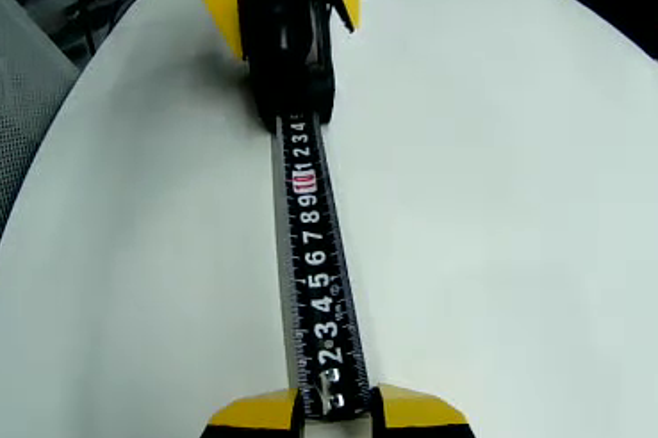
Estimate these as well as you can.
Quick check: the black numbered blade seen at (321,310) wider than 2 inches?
no
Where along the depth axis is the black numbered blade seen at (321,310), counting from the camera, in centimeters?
~13.0 centimeters
